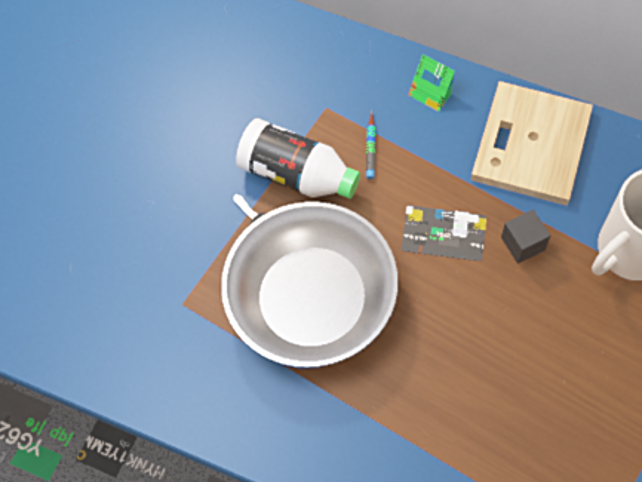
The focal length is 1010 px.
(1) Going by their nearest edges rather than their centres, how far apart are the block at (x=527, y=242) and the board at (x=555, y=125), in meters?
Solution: 0.034
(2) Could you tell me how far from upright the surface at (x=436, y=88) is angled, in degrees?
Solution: 31
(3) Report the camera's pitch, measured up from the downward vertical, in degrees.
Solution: 24
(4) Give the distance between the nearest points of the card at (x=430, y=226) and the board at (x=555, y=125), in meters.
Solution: 0.038
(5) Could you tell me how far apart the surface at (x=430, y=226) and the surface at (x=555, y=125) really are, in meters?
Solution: 0.183
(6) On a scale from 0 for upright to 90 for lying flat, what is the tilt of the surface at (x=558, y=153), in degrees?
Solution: 90
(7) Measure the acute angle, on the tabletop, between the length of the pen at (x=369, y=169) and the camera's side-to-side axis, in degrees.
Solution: 88
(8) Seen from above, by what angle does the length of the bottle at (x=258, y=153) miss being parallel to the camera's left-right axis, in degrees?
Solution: 25
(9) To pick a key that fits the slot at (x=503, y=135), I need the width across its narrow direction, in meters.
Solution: 0.014
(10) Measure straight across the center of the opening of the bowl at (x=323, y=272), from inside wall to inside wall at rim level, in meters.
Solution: 0.167
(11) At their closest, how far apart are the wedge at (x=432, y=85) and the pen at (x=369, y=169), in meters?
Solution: 0.047
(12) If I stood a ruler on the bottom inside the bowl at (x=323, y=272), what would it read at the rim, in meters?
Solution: 0.040
